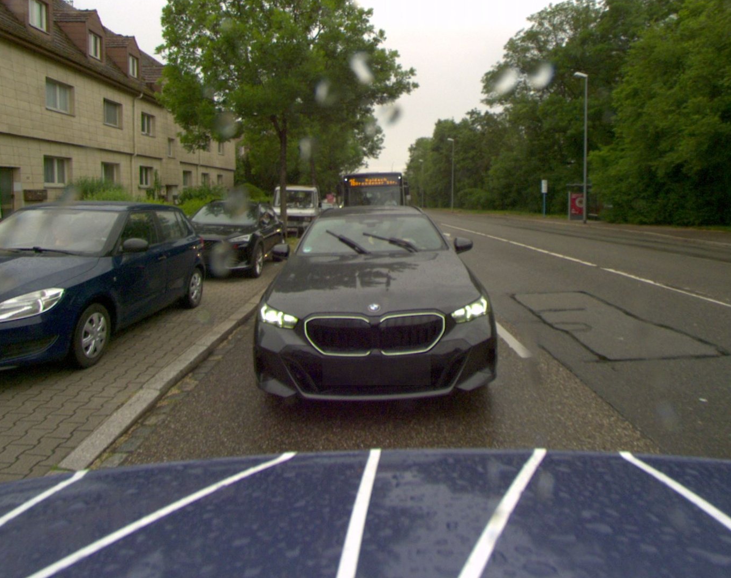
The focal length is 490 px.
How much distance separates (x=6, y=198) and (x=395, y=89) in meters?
12.5

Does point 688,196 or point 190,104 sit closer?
point 190,104

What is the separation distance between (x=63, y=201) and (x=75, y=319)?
48.3 feet

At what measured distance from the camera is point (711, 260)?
1285cm

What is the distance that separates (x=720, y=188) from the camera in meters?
23.1

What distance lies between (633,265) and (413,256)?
8777mm

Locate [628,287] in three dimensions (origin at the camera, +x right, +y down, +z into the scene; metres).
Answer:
(4.66, -0.06, 8.61)

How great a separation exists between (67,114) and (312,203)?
31.5 feet

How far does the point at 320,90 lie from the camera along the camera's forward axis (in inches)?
473

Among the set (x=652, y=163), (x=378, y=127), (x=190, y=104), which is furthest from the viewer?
(x=378, y=127)

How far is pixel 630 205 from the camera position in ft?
99.2

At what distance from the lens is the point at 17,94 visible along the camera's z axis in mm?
14380

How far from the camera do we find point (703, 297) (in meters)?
7.73

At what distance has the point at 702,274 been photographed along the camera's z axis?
10.3m

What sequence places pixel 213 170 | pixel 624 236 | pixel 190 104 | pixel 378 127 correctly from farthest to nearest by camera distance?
pixel 378 127 > pixel 213 170 > pixel 624 236 > pixel 190 104

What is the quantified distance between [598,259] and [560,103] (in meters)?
32.4

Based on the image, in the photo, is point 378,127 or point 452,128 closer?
point 378,127

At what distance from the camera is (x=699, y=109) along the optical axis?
798 inches

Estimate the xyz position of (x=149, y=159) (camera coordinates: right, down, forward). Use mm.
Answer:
(-10888, -6596, 24155)

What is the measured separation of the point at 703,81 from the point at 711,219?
25.1 feet

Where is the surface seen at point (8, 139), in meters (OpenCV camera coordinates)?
(-10.76, -4.56, 14.44)

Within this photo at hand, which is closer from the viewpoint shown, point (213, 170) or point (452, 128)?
point (213, 170)

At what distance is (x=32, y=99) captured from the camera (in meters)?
15.1
